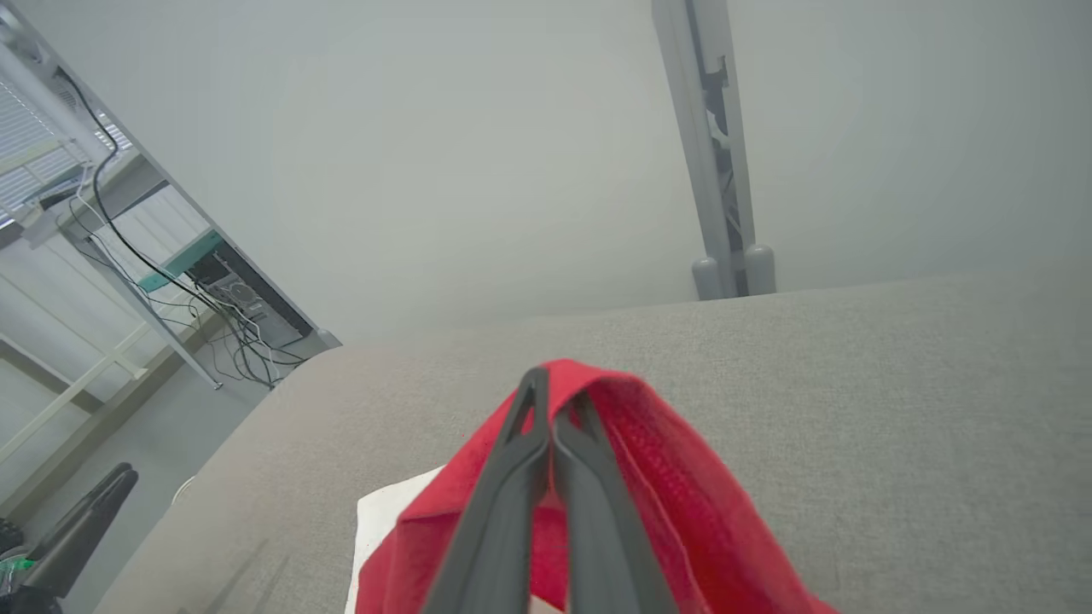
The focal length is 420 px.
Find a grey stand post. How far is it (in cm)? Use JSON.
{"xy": [119, 282], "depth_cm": 143.1}
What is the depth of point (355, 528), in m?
0.353
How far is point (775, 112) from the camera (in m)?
0.493
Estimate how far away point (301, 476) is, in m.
0.440
